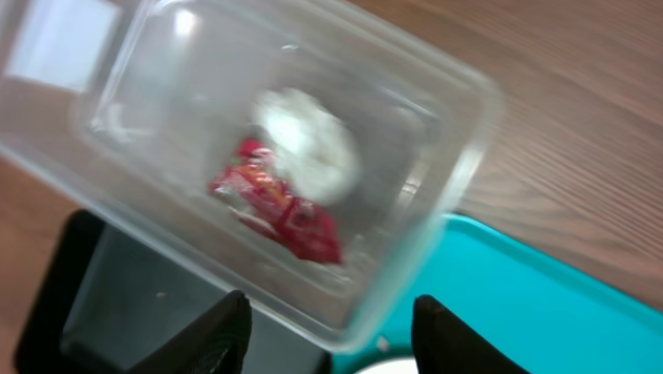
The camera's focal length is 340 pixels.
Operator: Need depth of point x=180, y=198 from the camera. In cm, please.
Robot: 32.9 centimeters from the camera.
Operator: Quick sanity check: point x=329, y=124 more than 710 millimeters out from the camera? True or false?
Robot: False.
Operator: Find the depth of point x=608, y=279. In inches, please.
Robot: Estimated at 11.2 inches.
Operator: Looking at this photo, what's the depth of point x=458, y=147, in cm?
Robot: Depth: 29.5 centimeters.
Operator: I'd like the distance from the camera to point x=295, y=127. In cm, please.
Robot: Point x=295, y=127 sits about 27.5 centimeters away.
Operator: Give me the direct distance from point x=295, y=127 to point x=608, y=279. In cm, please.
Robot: It comes to 29.3 centimeters.
